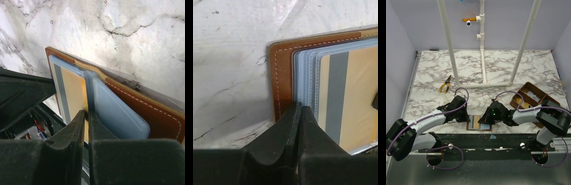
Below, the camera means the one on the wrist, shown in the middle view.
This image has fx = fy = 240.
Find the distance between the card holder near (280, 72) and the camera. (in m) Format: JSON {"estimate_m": 0.137}
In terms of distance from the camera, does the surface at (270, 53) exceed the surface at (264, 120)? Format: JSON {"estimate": false}
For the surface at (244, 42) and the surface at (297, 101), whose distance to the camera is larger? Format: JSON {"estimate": "surface at (297, 101)"}
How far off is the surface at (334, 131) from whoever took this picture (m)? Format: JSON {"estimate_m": 0.167}
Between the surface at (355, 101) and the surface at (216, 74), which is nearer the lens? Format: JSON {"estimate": "surface at (216, 74)"}
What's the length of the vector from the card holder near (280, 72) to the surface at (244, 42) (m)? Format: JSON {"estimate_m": 0.027}
